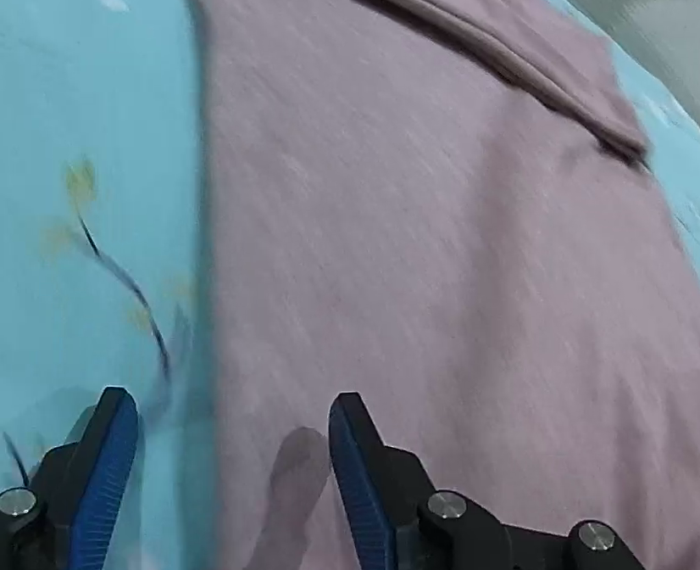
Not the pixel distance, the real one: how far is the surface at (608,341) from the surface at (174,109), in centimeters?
Approx. 25.4 centimeters.
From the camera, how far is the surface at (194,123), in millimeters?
Approx. 174 millimeters.
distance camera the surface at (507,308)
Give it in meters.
Approx. 0.226 meters.
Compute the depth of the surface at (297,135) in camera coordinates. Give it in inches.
Approx. 7.3 inches.
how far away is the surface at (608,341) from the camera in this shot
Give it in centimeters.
Approx. 27.5 centimeters.
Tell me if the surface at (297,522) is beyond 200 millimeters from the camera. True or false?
False.
